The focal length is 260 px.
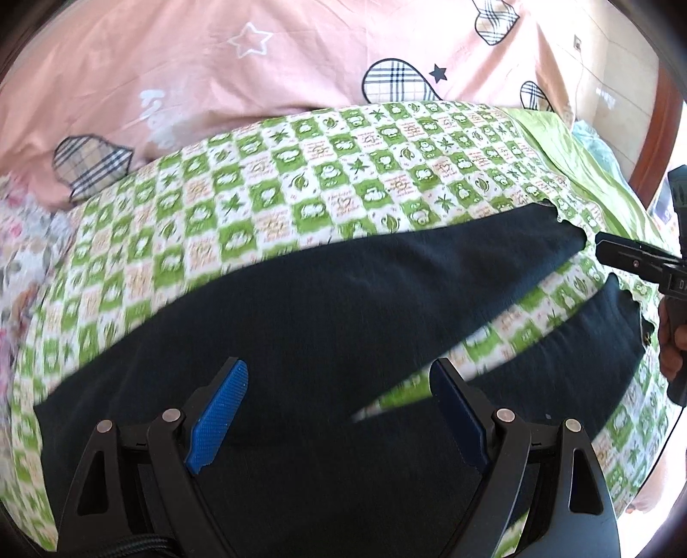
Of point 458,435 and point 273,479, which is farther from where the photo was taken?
point 273,479

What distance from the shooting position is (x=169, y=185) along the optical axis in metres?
0.292

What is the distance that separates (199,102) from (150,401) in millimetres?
394

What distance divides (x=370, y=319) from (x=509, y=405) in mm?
135

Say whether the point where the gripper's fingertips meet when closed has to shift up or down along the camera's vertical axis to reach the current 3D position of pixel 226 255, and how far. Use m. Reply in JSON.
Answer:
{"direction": "up", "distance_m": 0.069}

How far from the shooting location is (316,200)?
29.5 cm

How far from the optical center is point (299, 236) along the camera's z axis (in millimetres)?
272

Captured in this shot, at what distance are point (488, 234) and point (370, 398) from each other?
0.219 meters

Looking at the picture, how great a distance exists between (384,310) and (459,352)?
0.072m

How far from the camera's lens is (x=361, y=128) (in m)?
0.353

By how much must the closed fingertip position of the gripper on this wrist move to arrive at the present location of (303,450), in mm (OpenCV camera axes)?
(-22, 71, 17)

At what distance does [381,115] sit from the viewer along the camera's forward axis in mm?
366

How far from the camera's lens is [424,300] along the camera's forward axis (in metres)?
0.220

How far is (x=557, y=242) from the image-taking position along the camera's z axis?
234 mm

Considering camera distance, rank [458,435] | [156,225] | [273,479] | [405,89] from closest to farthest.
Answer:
[458,435]
[273,479]
[156,225]
[405,89]

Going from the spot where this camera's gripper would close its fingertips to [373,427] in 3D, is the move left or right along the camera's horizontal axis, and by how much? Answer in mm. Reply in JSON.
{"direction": "right", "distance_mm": 24}

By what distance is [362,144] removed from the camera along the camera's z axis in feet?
1.114

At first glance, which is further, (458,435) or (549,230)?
(549,230)

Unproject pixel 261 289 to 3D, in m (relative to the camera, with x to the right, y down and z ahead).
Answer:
(-0.063, 0.001, 0.210)

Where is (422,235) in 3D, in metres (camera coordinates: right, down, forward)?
(0.087, -0.055, 0.261)

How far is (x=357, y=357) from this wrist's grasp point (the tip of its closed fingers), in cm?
6.8

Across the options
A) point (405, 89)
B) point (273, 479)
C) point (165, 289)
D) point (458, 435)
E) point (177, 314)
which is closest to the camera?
point (458, 435)

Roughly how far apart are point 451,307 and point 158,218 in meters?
0.345

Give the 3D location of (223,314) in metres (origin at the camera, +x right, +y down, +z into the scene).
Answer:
(-0.090, 0.021, 0.194)

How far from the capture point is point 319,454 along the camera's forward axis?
0.146 m

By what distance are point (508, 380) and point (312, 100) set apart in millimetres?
461

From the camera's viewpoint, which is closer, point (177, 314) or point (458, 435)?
point (458, 435)
